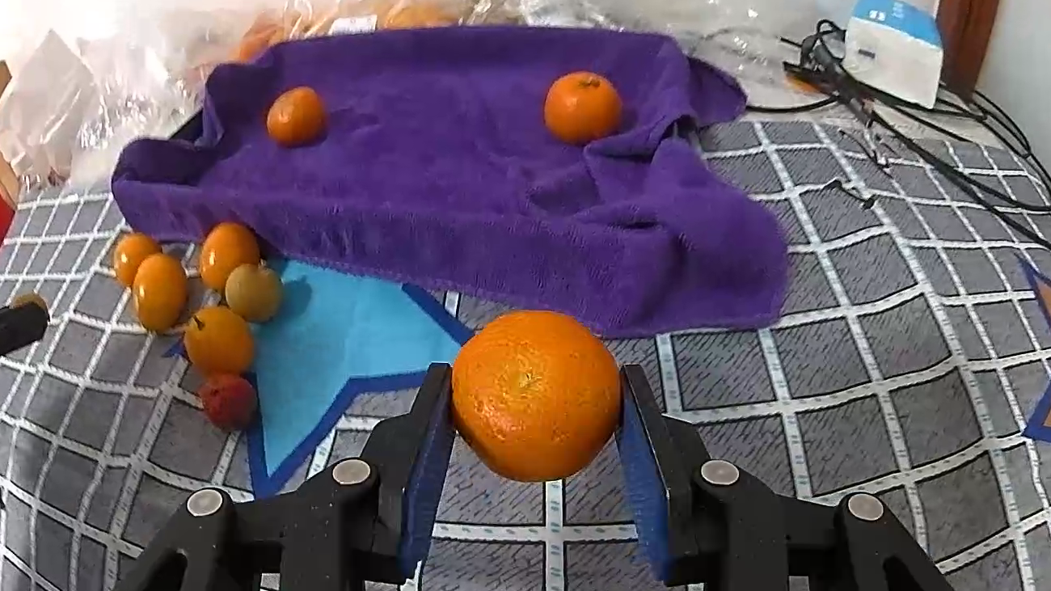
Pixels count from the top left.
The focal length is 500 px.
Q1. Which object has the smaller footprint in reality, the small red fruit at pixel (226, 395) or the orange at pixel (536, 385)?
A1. The small red fruit

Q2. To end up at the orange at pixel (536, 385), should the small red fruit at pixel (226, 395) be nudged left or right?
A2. Right

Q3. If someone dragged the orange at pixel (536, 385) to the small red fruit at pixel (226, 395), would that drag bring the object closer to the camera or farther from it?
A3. Farther

